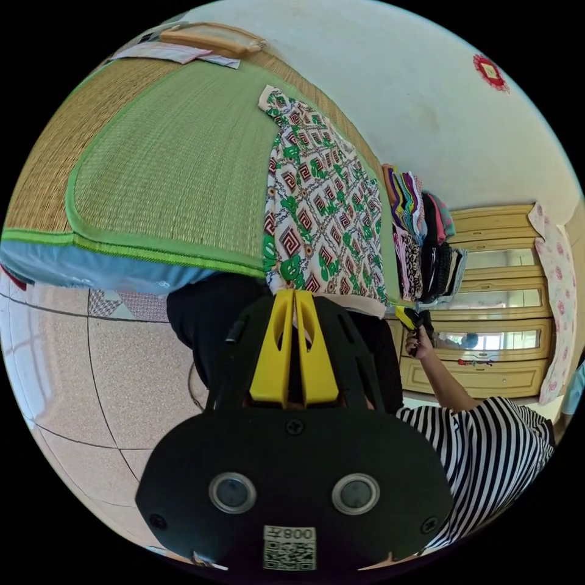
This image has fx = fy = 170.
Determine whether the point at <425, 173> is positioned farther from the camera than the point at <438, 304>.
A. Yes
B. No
B

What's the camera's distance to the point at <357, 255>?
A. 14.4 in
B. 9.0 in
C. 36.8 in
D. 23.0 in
D

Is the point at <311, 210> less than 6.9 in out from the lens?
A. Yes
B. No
B

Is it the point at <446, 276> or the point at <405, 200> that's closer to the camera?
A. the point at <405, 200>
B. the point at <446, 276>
A

